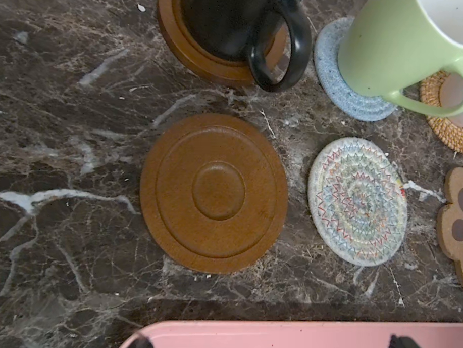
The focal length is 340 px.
Prompt: Grasp planning: width of the brown disc located at (212, 175) in metres? Leave out the unit.
Response: 0.107

Prompt: From where this photo was taken, how far away is the brown disc located at (212, 175) in metres? Leave out the unit.
Response: 0.249

